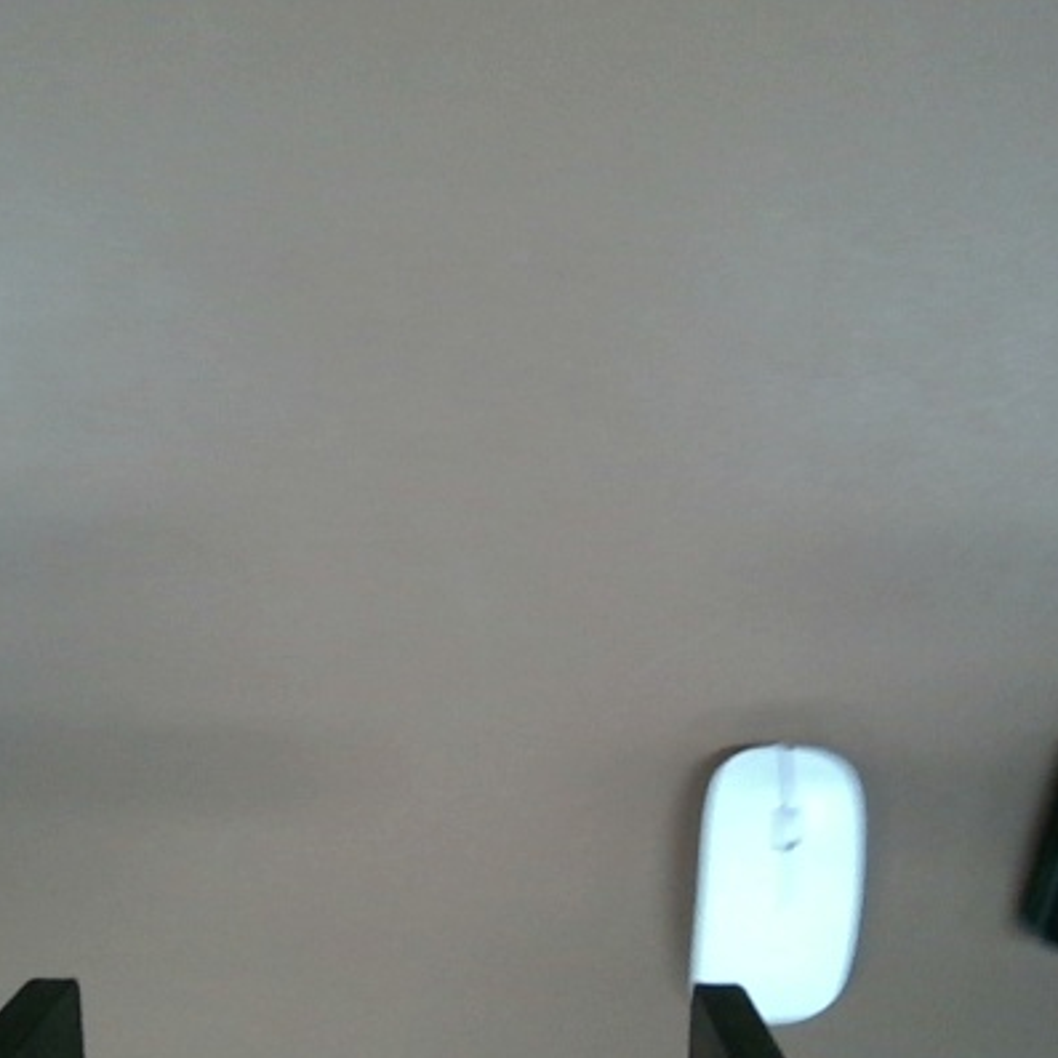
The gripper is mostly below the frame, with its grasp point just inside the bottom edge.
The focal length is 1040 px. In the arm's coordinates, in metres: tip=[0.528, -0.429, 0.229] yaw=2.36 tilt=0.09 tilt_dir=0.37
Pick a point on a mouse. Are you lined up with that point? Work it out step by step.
Mouse: pixel (776, 923)
Going straight down, the gripper lands at: (446, 706)
Offset right in the picture ≈ 0.123 m
Offset up in the picture ≈ -0.078 m
Picture right, in the arm's axes = (cos(yaw), sin(yaw)) = (cos(2.36), sin(2.36)) = (-0.710, 0.704)
Picture up, in the arm's axes = (-sin(yaw), cos(yaw)) = (-0.704, -0.710)
Move = offset right × picture right + offset up × picture up = 0.123 × (-0.710, 0.704) + (-0.078) × (-0.704, -0.710) = (-0.032, 0.142) m
Target = tip + move = (0.528, -0.429) + (-0.032, 0.142) = (0.496, -0.287) m
Distance to move = √((-0.032)² + 0.142²) = 0.146 m
Lined up (within 0.02 m)? 0.146 ≥ 0.02, so no
